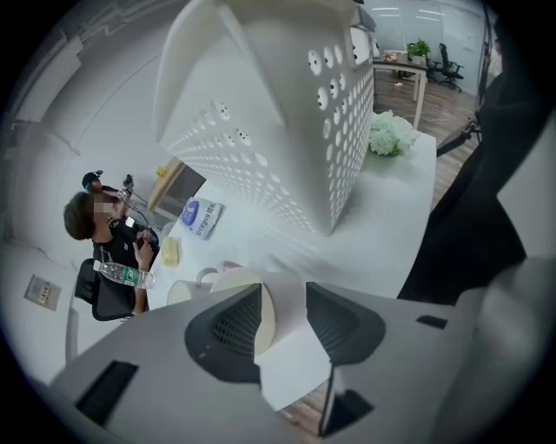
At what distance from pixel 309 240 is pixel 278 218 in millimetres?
73

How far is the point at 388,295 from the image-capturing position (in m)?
0.123

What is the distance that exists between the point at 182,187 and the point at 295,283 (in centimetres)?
248.1

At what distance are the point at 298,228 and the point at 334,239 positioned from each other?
0.061 meters

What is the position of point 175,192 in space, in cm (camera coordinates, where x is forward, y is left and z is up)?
(182.0, 176.0, 47.0)

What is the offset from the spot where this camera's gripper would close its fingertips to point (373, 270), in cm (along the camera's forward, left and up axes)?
(3.4, -11.0, -1.1)

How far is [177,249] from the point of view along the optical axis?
34.1 centimetres

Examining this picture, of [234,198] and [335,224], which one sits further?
[234,198]

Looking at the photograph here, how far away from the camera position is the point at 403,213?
151 mm

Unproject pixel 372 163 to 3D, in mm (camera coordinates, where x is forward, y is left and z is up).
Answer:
(203, -167, 107)

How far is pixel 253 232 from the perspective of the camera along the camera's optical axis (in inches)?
9.80

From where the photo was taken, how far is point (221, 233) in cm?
28.7

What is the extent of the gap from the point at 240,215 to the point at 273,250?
12.1 cm

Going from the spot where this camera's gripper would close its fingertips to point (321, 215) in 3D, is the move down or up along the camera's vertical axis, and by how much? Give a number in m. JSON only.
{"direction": "up", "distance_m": 0.059}

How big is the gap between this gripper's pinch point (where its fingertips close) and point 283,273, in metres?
0.087

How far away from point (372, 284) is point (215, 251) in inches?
11.66

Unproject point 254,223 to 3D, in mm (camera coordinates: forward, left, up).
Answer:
(257, 53, -4)

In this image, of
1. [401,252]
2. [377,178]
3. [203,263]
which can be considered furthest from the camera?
[203,263]

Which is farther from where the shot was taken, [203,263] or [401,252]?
[203,263]

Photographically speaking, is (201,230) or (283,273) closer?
(283,273)

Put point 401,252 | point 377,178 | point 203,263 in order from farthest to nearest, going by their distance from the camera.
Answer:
1. point 203,263
2. point 377,178
3. point 401,252

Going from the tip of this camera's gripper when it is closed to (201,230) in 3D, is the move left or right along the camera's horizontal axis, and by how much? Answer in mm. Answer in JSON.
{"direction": "left", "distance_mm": 206}

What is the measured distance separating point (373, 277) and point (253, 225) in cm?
21.8

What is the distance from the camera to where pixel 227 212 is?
0.309 m

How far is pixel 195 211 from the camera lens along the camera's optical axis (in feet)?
1.069

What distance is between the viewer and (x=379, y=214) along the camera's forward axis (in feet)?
0.549

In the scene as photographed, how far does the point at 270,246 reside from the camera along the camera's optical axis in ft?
0.726
